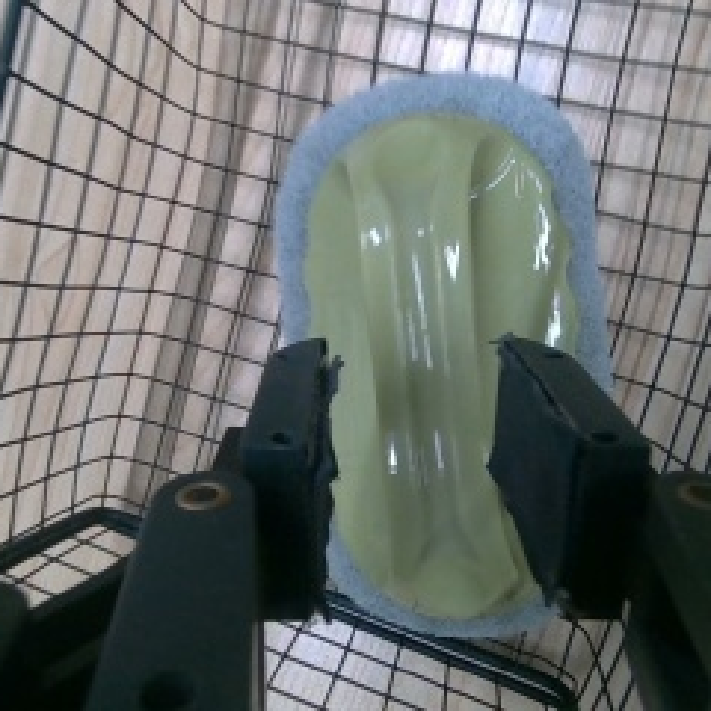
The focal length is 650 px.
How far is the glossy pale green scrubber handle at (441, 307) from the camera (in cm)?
14.0
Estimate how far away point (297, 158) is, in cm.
16.3
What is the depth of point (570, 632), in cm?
17.4
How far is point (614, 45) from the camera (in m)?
0.162
